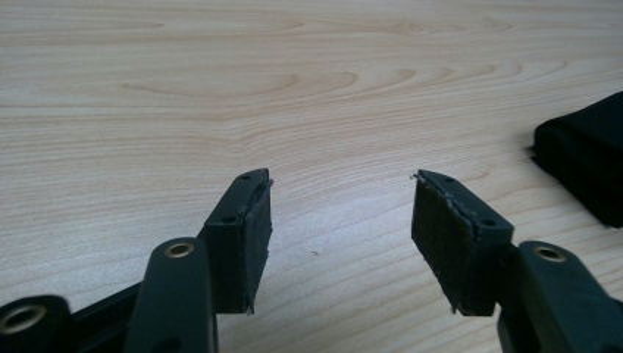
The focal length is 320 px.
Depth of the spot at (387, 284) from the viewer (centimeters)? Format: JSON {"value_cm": 13.7}
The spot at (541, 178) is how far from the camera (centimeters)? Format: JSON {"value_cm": 19.8}
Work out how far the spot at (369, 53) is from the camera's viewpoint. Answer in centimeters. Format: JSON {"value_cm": 23.9}
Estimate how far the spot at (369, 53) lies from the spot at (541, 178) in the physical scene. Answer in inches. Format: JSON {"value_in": 5.6}
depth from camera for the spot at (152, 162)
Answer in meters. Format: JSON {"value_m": 0.147}
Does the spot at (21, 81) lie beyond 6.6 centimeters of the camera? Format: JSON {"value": true}
